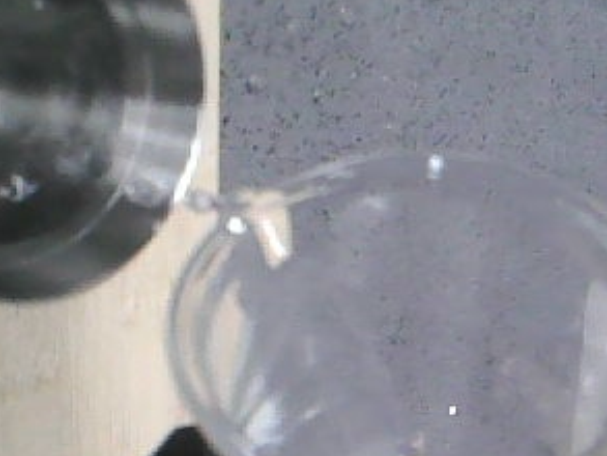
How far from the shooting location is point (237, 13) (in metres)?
0.331

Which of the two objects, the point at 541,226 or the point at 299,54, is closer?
the point at 541,226

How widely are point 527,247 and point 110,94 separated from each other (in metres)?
0.060

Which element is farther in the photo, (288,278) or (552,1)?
(552,1)

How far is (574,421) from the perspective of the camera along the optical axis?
150 millimetres

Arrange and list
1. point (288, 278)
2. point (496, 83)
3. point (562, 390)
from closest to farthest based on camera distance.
point (288, 278), point (562, 390), point (496, 83)

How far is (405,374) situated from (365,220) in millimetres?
33

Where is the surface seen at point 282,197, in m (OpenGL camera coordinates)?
(-0.002, 0.004, -0.119)

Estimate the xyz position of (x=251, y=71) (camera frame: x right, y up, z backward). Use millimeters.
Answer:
(-17, 52, -341)

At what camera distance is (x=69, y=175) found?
140mm

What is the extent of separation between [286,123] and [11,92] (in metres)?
0.227

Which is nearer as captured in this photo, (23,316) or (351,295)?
(351,295)

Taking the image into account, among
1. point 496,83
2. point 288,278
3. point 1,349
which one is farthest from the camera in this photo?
point 496,83

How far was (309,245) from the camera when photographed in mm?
126

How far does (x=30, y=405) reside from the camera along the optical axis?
0.954 ft

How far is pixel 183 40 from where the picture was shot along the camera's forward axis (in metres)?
0.136

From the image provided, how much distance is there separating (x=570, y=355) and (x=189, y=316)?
0.235ft

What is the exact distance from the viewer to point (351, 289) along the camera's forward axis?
0.133 meters

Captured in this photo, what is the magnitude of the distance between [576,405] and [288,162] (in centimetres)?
22.6

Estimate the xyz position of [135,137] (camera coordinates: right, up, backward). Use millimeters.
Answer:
(-22, 12, -141)

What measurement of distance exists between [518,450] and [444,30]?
287mm

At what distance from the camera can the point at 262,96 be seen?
348 mm

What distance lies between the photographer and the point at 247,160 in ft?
1.148
